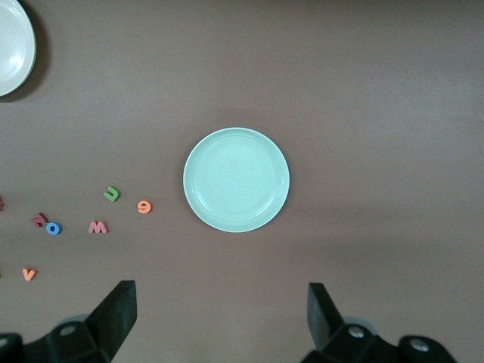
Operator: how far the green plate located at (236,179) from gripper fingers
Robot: about 410mm
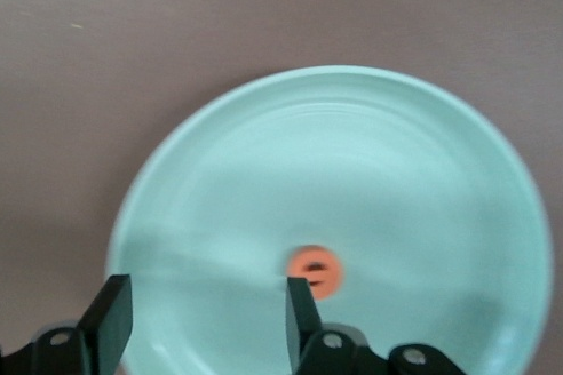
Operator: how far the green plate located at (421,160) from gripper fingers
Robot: about 117mm
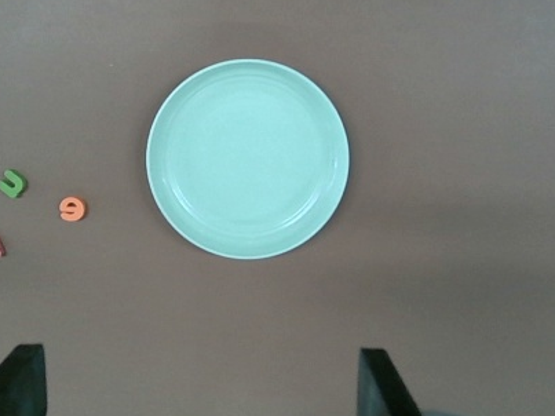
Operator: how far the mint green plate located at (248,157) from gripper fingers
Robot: about 385mm
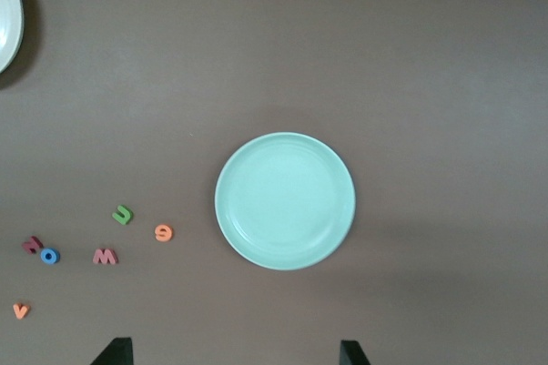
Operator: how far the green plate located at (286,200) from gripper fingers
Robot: about 371mm
